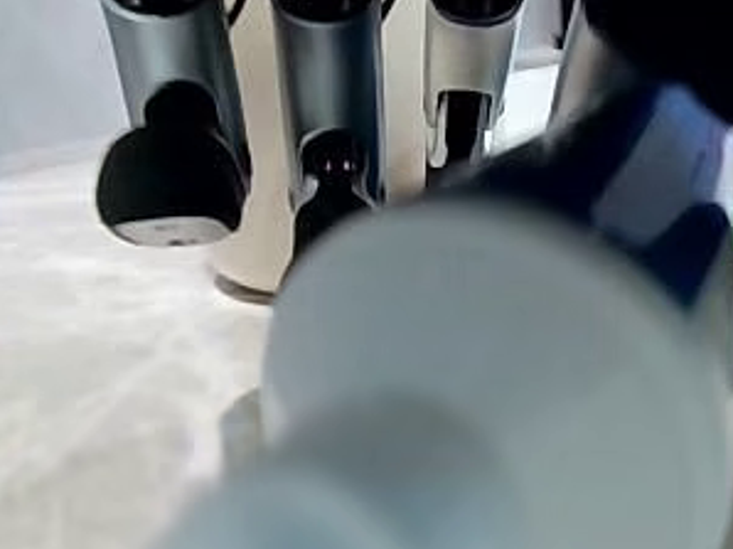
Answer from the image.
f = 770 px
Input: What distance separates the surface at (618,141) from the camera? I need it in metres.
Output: Estimated at 0.089 m.
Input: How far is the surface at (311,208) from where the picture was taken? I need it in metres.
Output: The surface at (311,208) sits about 0.140 m away.
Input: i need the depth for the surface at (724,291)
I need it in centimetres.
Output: Around 7.9 cm.
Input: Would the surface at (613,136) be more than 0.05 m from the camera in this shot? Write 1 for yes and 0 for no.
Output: 1
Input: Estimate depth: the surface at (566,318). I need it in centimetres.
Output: Approximately 6.7 cm.
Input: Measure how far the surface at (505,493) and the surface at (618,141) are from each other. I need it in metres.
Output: Roughly 0.045 m.
